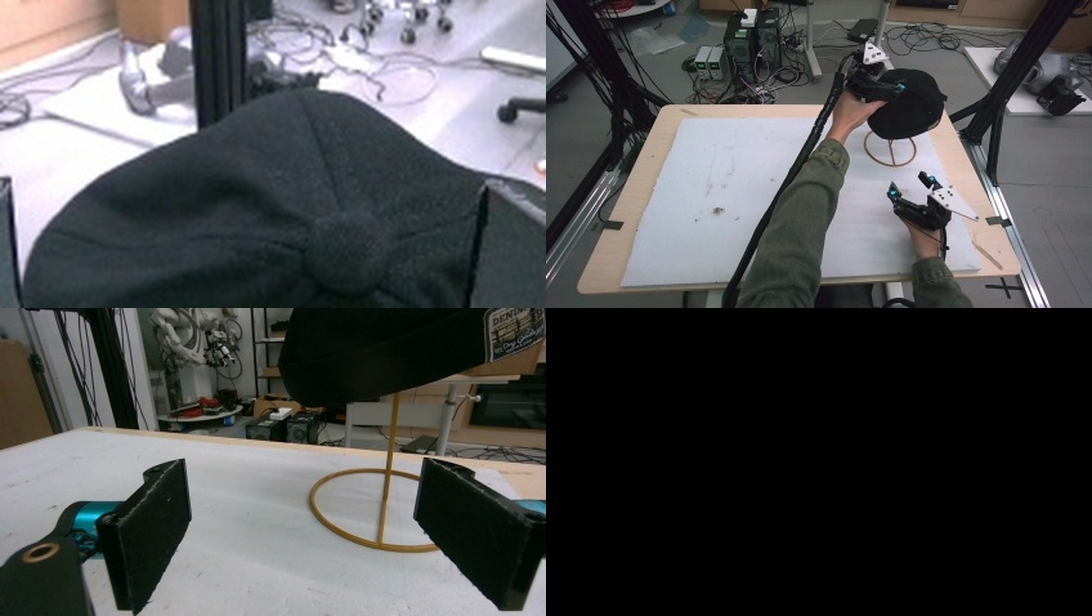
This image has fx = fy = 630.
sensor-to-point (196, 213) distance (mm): 152
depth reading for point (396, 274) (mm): 126
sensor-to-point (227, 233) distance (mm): 138
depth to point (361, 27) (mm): 3167
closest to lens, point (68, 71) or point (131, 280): point (131, 280)
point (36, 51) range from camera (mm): 2724
